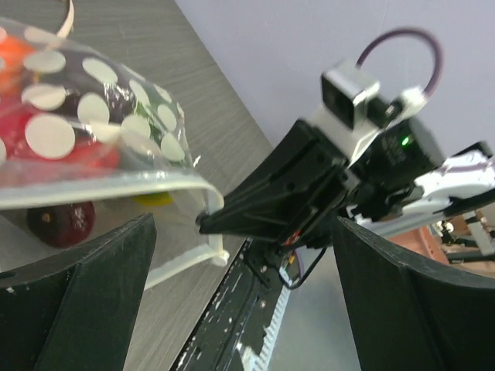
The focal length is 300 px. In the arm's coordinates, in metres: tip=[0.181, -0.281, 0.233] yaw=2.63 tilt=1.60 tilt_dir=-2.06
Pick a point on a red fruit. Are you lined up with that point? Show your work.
Red fruit: at (63, 226)
Where the gripper would land if lowered vertically: (59, 318)
Error right in the image ≈ -0.038 m
Error up in the image ≈ 0.057 m
Image right, in the arm's axes = (cos(yaw), sin(yaw)) = (cos(2.63), sin(2.63)) = (-0.872, 0.490)
Image up, in the arm's axes = (-sin(yaw), cos(yaw)) = (-0.490, -0.872)
Move = error right × image right + error up × image up = -0.038 × (-0.872, 0.490) + 0.057 × (-0.490, -0.872) = (0.005, -0.068) m
New position = tip + move = (0.181, -0.281) + (0.005, -0.068) = (0.186, -0.349) m
Length of the move = √(0.005² + (-0.068)²) = 0.068 m
Lined up (within 0.02 m)? 0.068 ≥ 0.02, so no
